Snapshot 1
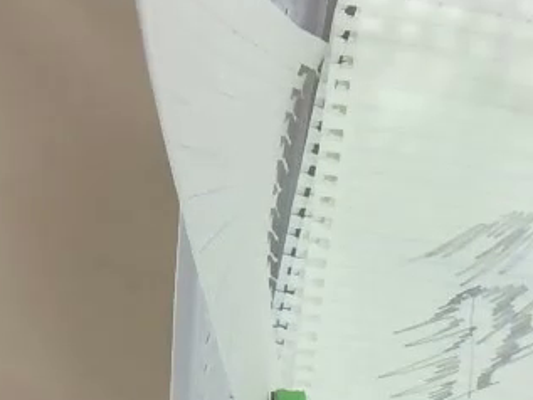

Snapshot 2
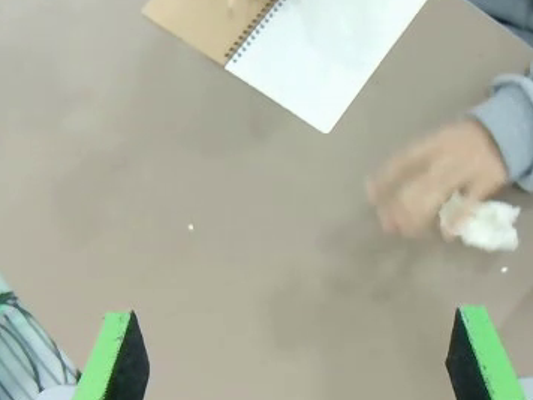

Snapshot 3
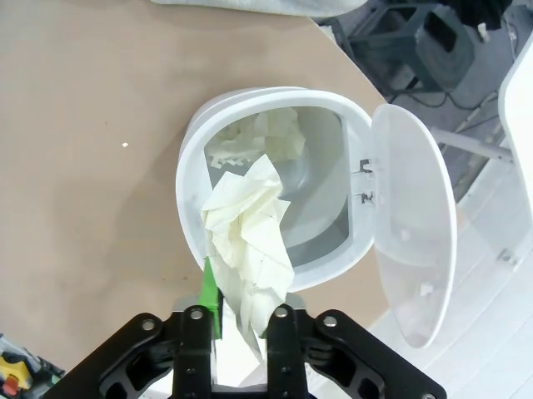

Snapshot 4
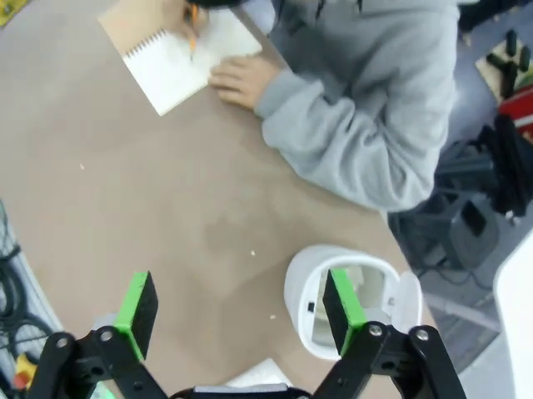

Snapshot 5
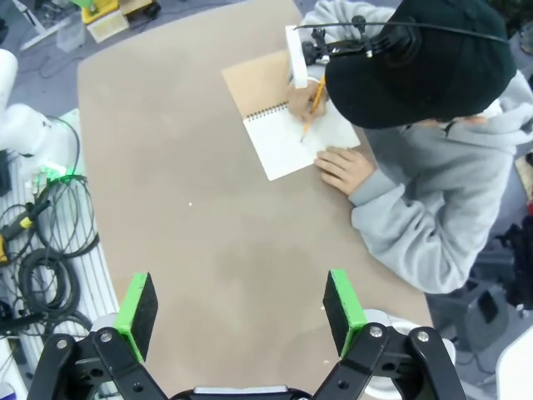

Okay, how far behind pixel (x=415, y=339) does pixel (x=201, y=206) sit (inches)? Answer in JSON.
{"answer_in": 19.4}
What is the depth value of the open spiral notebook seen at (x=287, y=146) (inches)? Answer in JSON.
{"answer_in": 23.7}
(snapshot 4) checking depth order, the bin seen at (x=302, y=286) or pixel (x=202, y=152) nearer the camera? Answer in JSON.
{"answer": "bin seen at (x=302, y=286)"}
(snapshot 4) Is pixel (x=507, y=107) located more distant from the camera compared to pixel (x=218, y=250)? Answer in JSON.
{"answer": true}
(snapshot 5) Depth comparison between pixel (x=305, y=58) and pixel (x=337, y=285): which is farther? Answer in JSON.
{"answer": "pixel (x=305, y=58)"}
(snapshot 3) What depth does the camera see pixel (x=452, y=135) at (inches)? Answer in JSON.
{"answer_in": 29.1}
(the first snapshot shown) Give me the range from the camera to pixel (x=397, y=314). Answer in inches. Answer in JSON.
{"answer_in": 9.1}
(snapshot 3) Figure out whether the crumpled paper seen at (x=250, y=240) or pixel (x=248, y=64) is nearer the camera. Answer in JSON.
{"answer": "crumpled paper seen at (x=250, y=240)"}
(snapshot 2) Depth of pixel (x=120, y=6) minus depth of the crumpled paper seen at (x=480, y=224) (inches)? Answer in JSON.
{"answer_in": 6.5}
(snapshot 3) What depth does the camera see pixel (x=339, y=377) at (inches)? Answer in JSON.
{"answer_in": 3.6}
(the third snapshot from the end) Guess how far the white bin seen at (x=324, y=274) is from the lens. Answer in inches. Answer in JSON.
{"answer_in": 8.3}
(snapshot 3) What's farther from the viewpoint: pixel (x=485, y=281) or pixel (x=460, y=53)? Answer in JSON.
{"answer": "pixel (x=485, y=281)"}
